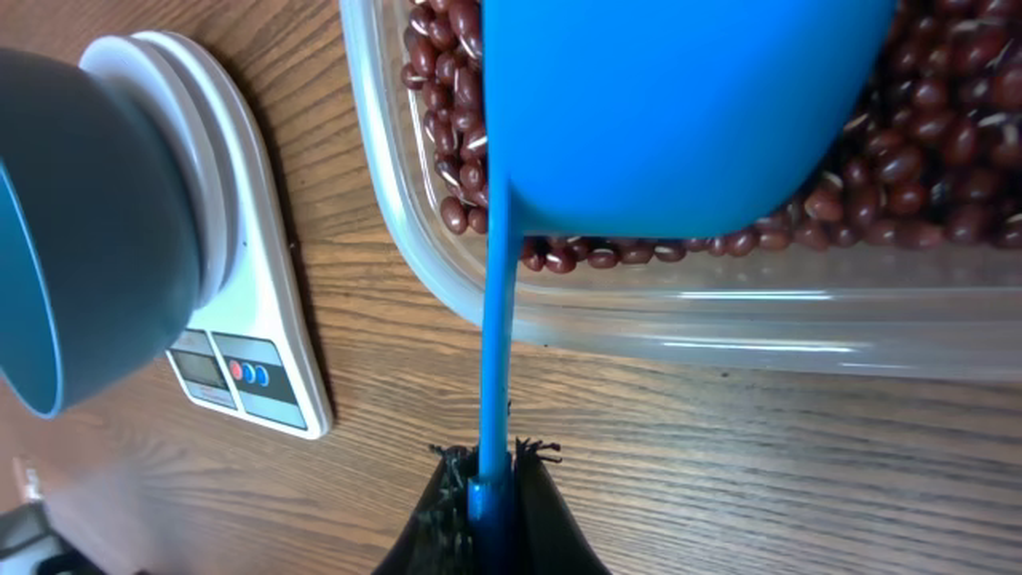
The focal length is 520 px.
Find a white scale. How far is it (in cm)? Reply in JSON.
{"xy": [243, 360], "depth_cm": 29.0}
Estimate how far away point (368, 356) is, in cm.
25.7
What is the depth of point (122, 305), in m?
0.205
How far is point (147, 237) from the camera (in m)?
0.211
